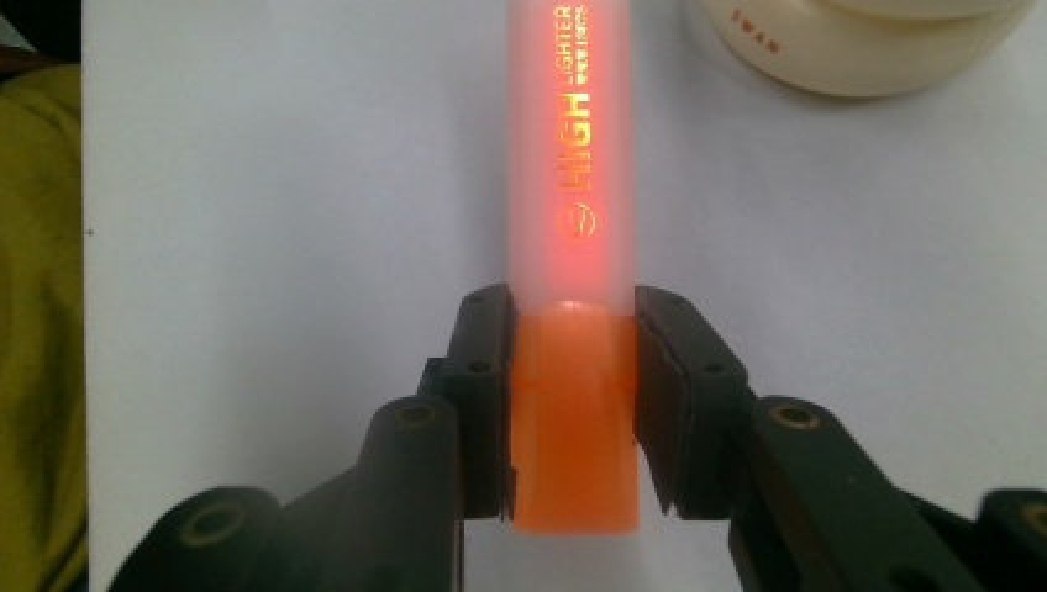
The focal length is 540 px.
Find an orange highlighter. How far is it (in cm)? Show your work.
Position in the image: (571, 388)
Edge pixels: (509, 266), (630, 266)
Apparent span = 630 − 509 = 121 px
Real span ≈ 1.9 cm
Depth = focal length × real span ÷ apparent span = 540 × 1.9 ÷ 121 = 8.5 cm
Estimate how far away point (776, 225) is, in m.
0.16
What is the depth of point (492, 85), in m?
0.18
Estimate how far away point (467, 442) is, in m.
0.07
